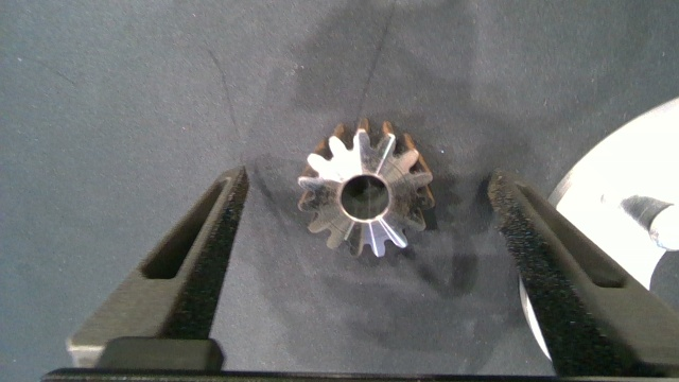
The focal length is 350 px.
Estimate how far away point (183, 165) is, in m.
0.136
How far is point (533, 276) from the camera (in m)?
0.095
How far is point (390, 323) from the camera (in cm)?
15.4
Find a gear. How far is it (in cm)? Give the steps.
Location: (368, 202)
Edges: (328, 229), (413, 145)
Span in pixels = sqrt((413 - 328)^2 + (229 - 145)^2) = 120 px
Actual span: about 4.0 cm
Distance from the camera = focal length * actual span / span in pixels = 350 * 4.0 / 120 = 11.7 cm
